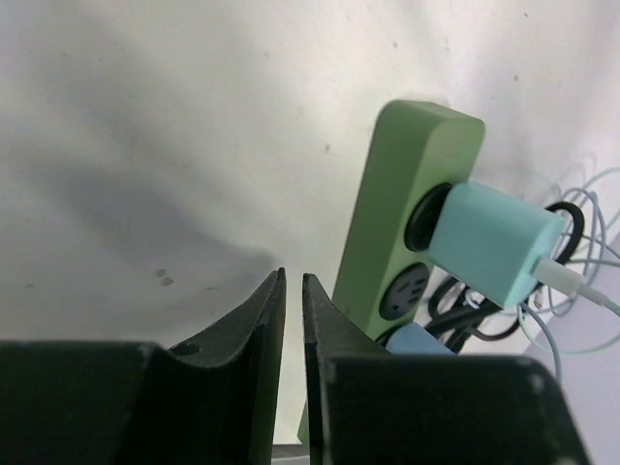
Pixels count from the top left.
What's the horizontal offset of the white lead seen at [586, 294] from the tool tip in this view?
112 millimetres to the right, more or less.

